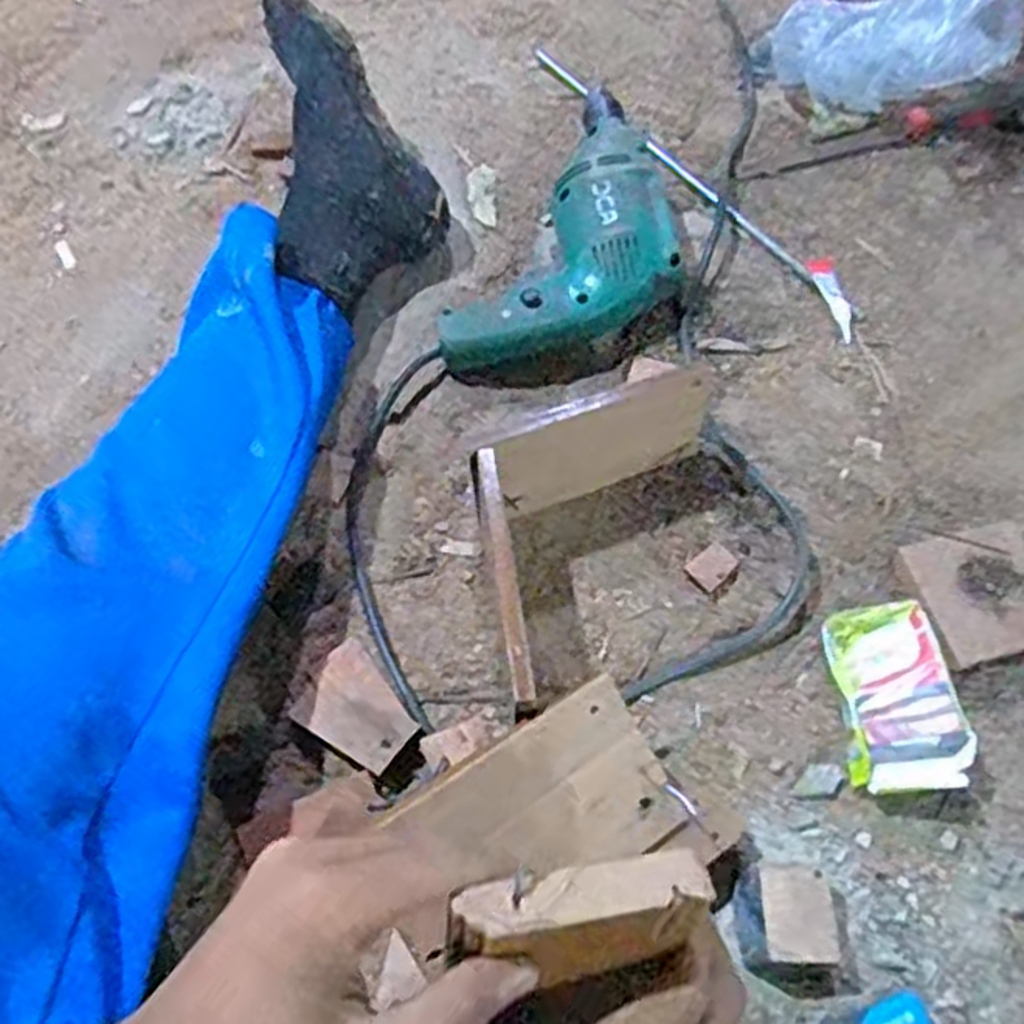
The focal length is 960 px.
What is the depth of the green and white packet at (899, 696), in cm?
52.4
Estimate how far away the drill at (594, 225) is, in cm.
67.6
